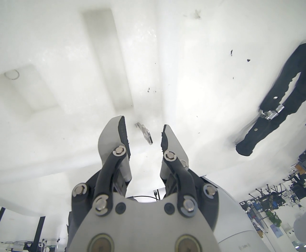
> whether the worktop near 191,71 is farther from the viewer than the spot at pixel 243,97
No.
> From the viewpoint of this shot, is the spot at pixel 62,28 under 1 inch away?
No.
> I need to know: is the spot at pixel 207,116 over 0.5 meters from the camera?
No.
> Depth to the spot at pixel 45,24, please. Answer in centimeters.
7.0 centimeters.
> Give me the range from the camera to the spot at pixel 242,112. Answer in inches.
8.6 inches.
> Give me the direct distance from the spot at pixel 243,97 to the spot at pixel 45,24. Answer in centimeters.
27.5 centimeters.
